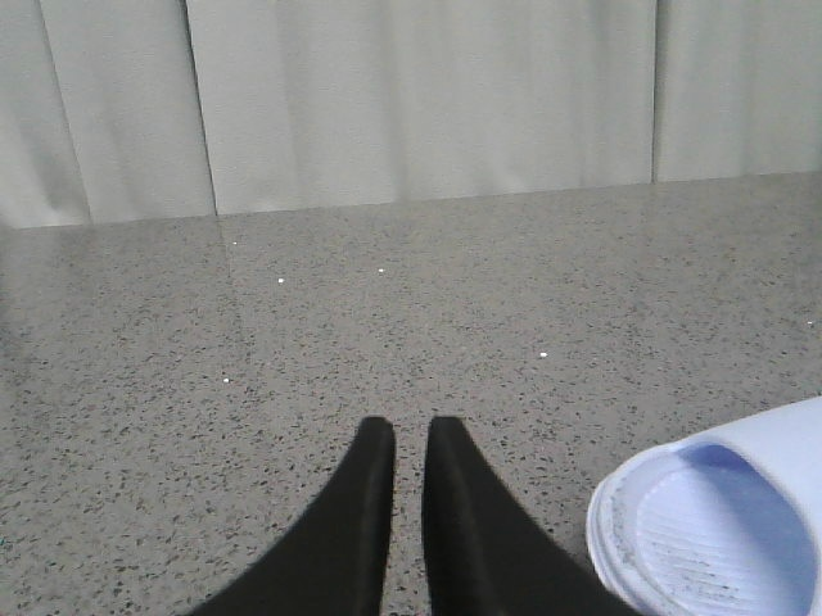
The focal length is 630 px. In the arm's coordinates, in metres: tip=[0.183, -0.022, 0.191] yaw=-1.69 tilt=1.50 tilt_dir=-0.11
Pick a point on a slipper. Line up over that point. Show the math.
Slipper: pixel (707, 522)
Where the gripper would land: below the picture
Gap right in the picture: about 0.086 m
Gap up in the picture: about 0.054 m
Picture right, in the arm's axes = (cos(yaw), sin(yaw)) = (cos(-1.69), sin(-1.69)) = (-0.119, -0.993)
Picture up, in the arm's axes = (-sin(yaw), cos(yaw)) = (0.993, -0.119)
Move = gap right * picture right + gap up * picture up = 0.086 * (-0.119, -0.993) + 0.054 * (0.993, -0.119) = (0.043, -0.092) m
Target = tip + move = (0.183, -0.022) + (0.043, -0.092) = (0.226, -0.114) m
Distance to move = sqrt(0.043^2 + (-0.092)^2) = 0.102 m
Lined up already (within 0.02 m)? 0.102 >= 0.02, so no
